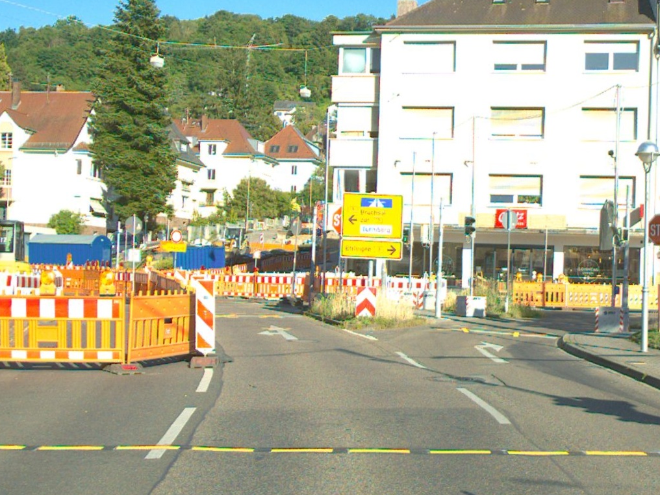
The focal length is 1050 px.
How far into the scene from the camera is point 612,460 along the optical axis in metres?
8.43

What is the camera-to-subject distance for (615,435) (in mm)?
9718

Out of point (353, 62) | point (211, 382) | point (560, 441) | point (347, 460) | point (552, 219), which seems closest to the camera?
point (347, 460)

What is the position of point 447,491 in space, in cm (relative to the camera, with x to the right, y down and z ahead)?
(82, 162, 726)

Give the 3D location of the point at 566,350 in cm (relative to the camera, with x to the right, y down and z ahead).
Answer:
(473, 196, 2069)

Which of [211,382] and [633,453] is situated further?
[211,382]

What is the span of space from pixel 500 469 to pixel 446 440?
51.1 inches

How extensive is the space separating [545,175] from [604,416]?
37.9 metres

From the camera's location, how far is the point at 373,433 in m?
9.64

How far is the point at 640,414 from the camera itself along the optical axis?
11174mm

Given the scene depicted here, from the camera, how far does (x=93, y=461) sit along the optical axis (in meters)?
8.36

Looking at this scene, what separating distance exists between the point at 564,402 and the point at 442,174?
37762 millimetres

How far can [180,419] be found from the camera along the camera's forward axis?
10.4 m

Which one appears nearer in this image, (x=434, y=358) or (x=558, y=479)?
(x=558, y=479)

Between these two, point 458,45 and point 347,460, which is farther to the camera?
point 458,45

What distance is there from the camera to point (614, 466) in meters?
8.16

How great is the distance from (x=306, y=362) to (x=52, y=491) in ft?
33.1

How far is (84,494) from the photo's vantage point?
7.20 meters

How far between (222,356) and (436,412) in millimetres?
6547

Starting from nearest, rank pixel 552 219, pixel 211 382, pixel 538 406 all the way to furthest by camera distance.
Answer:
1. pixel 538 406
2. pixel 211 382
3. pixel 552 219

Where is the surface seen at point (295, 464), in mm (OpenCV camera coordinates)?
(-264, 1618, 8241)

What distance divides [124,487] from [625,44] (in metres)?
44.1

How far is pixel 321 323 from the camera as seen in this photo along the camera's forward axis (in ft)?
93.0
